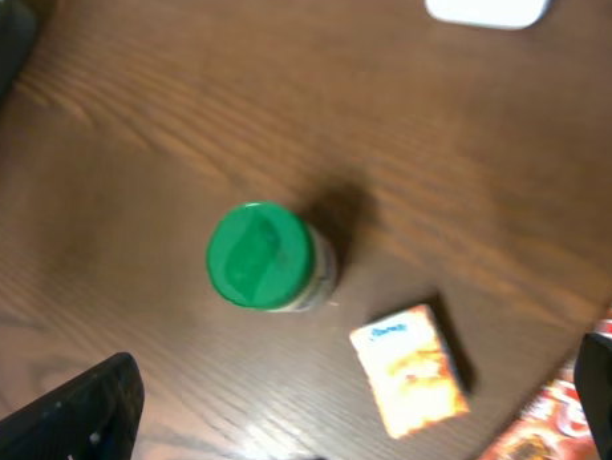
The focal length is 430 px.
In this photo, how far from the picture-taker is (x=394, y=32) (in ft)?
1.167

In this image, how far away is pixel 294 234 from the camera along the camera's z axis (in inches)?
10.21

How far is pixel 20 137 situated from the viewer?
1.479 feet

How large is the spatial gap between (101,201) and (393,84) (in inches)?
10.98

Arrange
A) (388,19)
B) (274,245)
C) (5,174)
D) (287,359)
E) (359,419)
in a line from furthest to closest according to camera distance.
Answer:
1. (5,174)
2. (388,19)
3. (287,359)
4. (359,419)
5. (274,245)

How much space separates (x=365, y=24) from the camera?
0.365 m

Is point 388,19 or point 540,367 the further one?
point 388,19

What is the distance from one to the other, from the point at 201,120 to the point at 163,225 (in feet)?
0.324

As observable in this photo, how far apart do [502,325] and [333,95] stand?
224 millimetres

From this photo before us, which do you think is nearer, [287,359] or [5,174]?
[287,359]

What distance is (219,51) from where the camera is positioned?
0.403m

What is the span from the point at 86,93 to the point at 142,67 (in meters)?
0.063

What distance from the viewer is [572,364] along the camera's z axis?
268mm

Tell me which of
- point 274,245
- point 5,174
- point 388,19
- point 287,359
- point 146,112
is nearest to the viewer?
point 274,245

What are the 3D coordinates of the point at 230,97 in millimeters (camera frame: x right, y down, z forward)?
(-66, -118, 390)

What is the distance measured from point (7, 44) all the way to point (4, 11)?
3.0 centimetres

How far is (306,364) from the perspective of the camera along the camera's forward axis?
0.324 meters

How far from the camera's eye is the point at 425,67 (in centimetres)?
34.2

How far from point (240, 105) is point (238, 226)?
0.160 meters

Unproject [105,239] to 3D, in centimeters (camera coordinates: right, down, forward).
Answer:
(-17.5, 0.9, 39.8)

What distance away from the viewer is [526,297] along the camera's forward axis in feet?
0.942

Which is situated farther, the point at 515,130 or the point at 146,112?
the point at 146,112

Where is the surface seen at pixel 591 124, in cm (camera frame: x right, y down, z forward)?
(21.1, -7.8, 29.6)
